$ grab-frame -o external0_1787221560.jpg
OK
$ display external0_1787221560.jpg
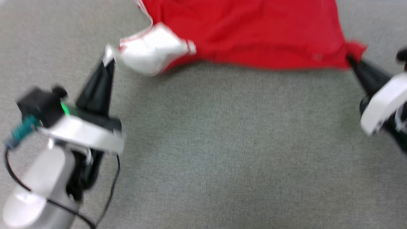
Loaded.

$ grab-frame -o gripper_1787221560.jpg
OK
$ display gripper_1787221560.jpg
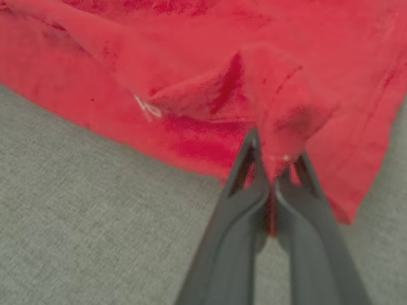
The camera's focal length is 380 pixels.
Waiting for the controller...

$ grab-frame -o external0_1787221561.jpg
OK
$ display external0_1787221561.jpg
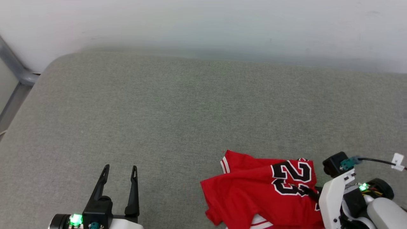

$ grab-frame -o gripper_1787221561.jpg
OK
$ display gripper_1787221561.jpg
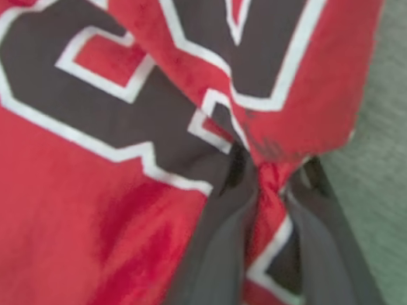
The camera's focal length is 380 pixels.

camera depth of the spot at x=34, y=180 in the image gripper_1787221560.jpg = 22.7 centimetres
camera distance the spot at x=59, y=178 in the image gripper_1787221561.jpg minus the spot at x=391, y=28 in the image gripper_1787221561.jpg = 3.0 centimetres
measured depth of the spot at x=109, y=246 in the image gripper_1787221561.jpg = 12.7 centimetres
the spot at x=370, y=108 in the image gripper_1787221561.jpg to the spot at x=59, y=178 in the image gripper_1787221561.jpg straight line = 9.7 centimetres
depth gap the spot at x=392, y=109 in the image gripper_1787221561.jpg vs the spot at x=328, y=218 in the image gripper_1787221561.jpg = 2.7 centimetres
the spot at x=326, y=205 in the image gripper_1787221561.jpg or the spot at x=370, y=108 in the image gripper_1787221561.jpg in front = The spot at x=326, y=205 in the image gripper_1787221561.jpg
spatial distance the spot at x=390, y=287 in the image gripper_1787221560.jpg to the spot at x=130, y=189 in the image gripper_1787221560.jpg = 13.7 centimetres
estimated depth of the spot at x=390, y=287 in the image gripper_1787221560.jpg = 16.3 centimetres
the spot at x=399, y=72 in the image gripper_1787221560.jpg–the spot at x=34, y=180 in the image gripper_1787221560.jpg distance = 23.0 centimetres
